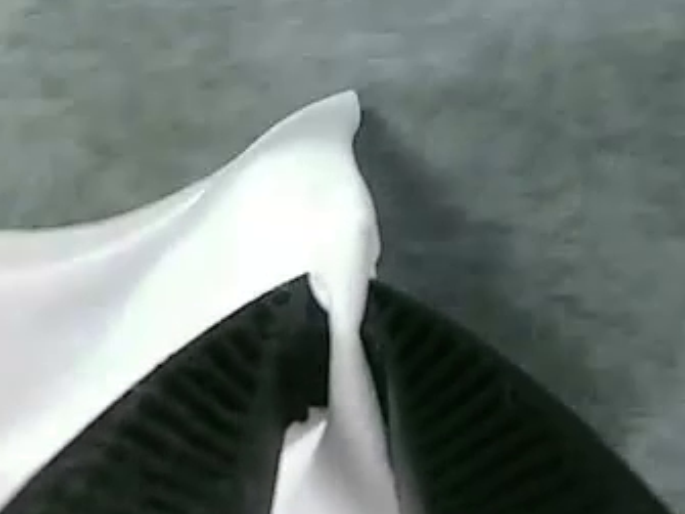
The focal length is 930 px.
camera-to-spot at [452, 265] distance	0.218 metres
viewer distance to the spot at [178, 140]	0.230 metres
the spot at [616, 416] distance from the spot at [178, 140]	0.123 metres
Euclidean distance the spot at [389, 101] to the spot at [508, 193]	0.035 metres
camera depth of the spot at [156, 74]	0.229 metres
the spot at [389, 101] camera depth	0.217 metres
